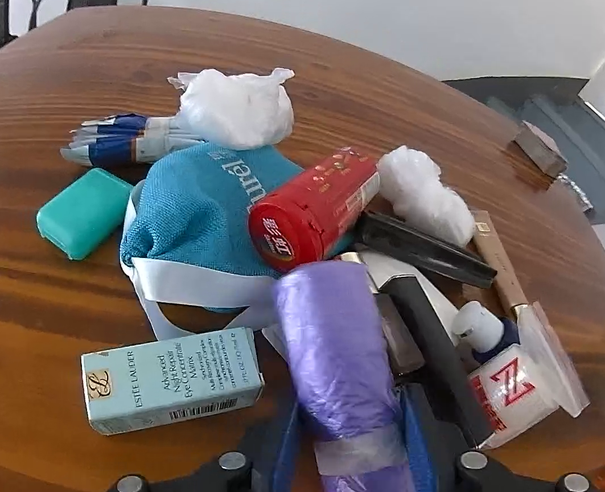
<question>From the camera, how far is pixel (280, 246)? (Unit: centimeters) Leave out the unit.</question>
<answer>13.5</answer>
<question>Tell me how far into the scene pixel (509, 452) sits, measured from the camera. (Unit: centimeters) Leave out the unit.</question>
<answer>14.0</answer>
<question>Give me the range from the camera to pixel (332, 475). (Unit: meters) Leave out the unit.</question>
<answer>0.093</answer>
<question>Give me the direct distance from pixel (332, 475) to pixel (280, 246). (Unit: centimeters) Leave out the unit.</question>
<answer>8.4</answer>
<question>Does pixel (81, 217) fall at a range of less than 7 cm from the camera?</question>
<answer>no</answer>
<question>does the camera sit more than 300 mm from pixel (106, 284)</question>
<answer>no</answer>
